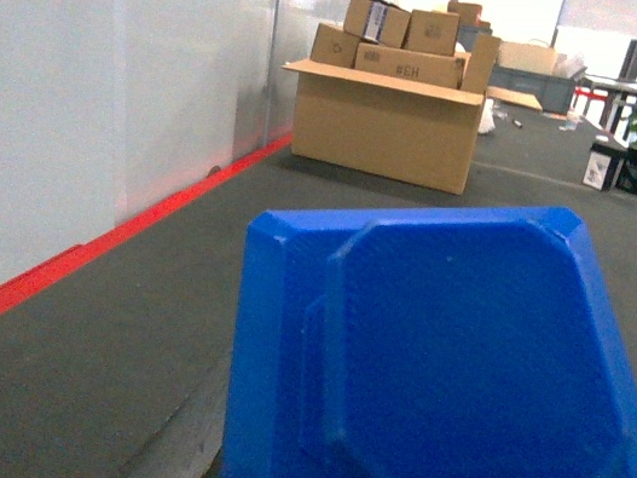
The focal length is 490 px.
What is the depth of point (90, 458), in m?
0.412
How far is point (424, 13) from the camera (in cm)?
116.4
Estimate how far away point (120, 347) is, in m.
0.541
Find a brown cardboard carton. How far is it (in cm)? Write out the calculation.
Location: (441, 70)
Endpoints: (356, 53), (462, 74)
Size in the image = sqrt((462 - 356)^2 + (74 - 53)^2) = 108 px
Real size ≈ 26.3 cm
Depth = focal length * real size / size in the image = 490 * 26.3 / 108 = 119.3 cm
